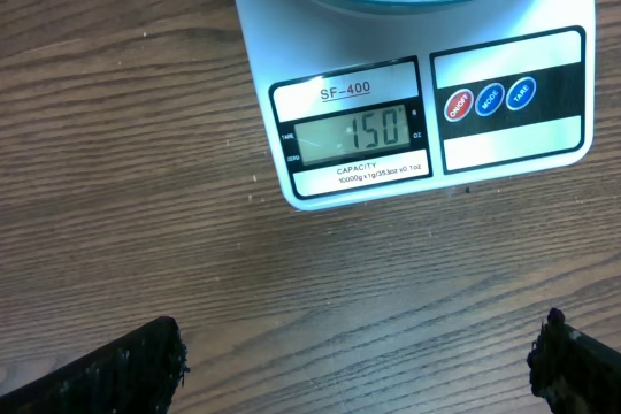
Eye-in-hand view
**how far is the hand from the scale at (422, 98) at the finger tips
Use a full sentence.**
The Euclidean distance from the gripper fingertips to the scale is 116 mm.

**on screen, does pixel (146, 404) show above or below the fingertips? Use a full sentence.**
In the photo, pixel (146, 404) is below the fingertips.

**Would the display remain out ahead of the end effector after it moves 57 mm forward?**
Yes

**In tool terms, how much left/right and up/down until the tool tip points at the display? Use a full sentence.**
The lateral and vertical move bringing the gripper in line with the display is 4 mm to the left and 26 mm up.

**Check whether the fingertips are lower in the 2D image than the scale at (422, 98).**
Yes.

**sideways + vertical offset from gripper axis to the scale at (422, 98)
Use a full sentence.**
To line the gripper up with the scale at (422, 98) in its own frame, it should move 26 mm to the right and 42 mm up.

